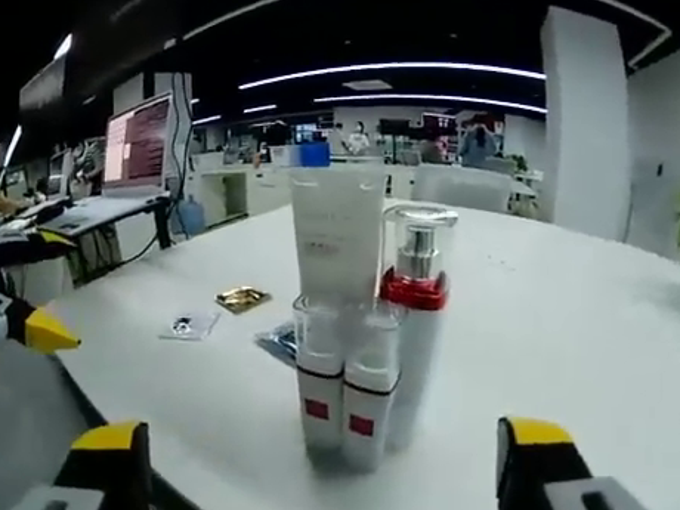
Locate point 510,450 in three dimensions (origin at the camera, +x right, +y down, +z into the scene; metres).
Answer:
(0.054, 0.057, 0.070)

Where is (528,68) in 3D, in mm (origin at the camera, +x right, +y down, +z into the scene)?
(2675, -2706, 3222)

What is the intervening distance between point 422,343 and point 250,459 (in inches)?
5.79

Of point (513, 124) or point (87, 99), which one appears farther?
point (513, 124)

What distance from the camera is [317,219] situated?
177mm

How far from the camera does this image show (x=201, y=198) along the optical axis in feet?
11.459

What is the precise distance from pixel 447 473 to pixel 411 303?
5.15 inches

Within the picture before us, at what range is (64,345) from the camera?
0.159m

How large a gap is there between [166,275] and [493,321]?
0.534m

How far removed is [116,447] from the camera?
0.217ft

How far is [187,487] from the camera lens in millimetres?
149

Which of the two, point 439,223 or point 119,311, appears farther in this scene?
point 119,311

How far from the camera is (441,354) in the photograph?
0.984 feet

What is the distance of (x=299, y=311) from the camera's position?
0.522 feet

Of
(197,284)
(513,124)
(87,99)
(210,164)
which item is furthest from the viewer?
(513,124)

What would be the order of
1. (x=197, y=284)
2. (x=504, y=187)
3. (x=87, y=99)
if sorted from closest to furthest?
(x=197, y=284) → (x=87, y=99) → (x=504, y=187)

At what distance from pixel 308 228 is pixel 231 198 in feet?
13.114

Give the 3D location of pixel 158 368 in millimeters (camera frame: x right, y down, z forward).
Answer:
(-188, 115, 268)

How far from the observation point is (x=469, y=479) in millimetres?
159

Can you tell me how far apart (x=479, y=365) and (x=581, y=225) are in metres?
2.625

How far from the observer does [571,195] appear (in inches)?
79.48

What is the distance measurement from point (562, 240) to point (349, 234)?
2.849 ft

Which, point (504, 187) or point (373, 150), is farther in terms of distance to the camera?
point (373, 150)
